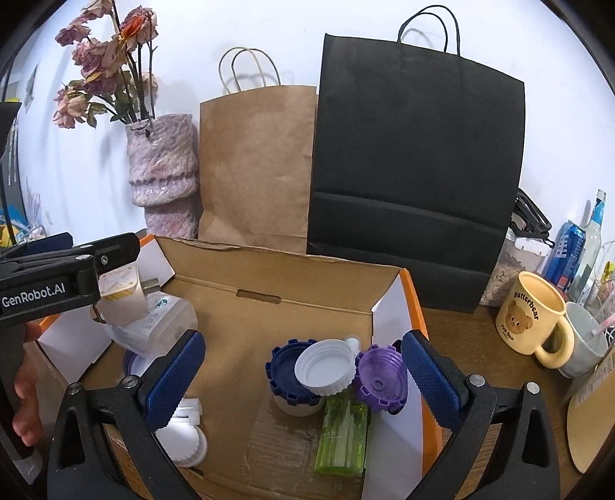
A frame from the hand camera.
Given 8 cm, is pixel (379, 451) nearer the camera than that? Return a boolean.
false
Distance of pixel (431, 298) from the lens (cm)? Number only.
27.7
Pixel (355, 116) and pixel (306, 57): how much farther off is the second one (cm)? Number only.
5.0
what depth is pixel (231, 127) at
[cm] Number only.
29.8
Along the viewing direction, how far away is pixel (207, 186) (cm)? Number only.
35.6
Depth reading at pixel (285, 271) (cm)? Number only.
26.4
